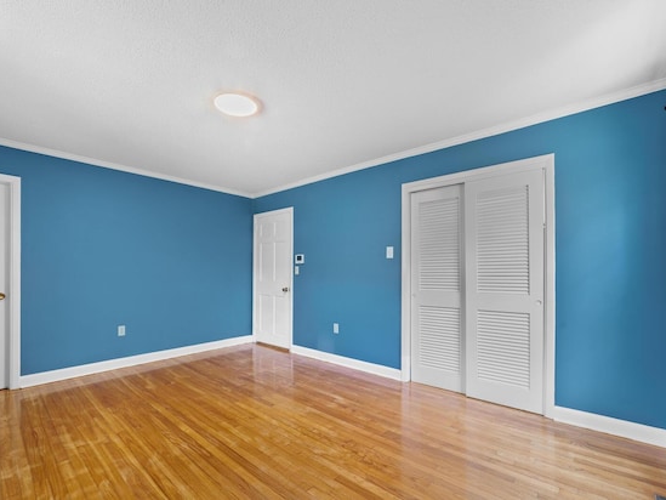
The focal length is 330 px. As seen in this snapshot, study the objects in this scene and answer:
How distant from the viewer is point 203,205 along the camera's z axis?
486cm

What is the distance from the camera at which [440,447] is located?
89.2 inches

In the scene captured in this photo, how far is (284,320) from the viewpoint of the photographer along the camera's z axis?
492 cm

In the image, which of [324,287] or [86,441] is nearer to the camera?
[86,441]

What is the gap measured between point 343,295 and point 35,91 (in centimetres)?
337

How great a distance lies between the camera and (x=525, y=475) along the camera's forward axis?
1.97 meters

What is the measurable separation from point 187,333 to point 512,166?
439 cm

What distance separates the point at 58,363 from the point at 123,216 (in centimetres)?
176

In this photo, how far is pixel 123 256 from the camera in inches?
160

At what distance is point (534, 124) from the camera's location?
282 centimetres

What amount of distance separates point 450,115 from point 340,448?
8.75 ft

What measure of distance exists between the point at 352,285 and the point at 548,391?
2166mm

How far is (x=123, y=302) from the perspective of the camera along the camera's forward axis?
4.03m

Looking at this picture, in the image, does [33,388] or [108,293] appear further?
[108,293]

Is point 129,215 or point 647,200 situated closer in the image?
point 647,200

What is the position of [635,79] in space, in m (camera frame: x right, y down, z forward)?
(2.01, -1.14, 2.26)

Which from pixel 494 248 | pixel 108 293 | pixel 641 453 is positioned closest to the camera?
pixel 641 453

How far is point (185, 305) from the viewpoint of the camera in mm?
4597

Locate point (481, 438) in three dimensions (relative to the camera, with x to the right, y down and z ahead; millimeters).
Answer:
(1045, 1336, 2378)

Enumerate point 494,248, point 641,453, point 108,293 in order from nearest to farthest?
point 641,453 → point 494,248 → point 108,293

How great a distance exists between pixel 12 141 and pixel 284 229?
3.11 metres

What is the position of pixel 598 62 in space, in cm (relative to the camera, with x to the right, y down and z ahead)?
(163, -115, 208)

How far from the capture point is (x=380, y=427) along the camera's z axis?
253 cm
